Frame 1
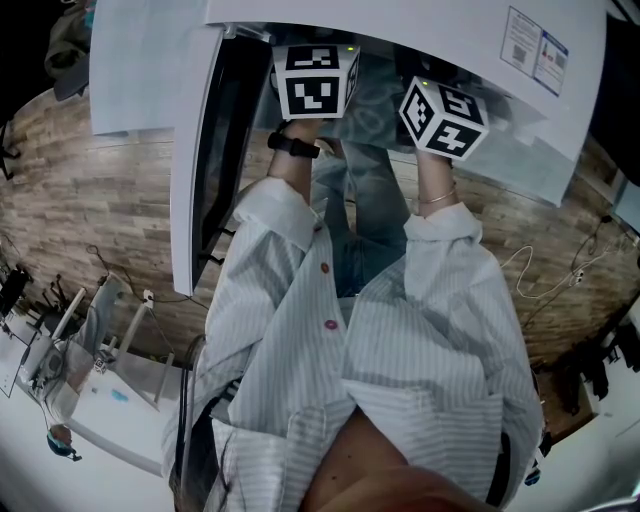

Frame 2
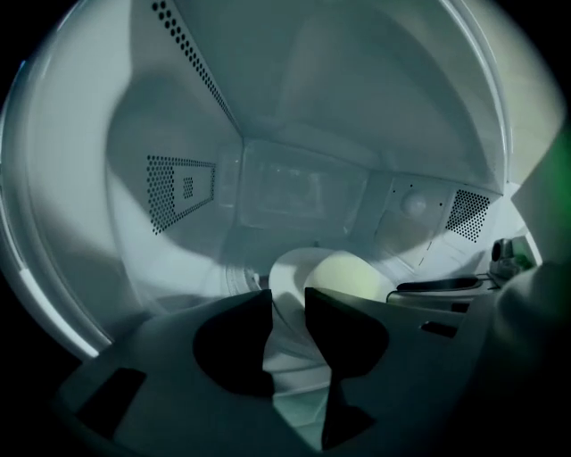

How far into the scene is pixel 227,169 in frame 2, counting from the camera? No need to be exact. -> ~20 cm.
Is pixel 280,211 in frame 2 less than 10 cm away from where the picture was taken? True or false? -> False.
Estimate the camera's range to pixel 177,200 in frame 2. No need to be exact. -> ~10 cm.
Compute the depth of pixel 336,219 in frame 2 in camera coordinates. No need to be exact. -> ~31 cm.
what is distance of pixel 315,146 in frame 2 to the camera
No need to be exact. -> ~22 cm.
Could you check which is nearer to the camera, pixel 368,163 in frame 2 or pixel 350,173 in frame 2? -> Pixel 368,163 in frame 2.
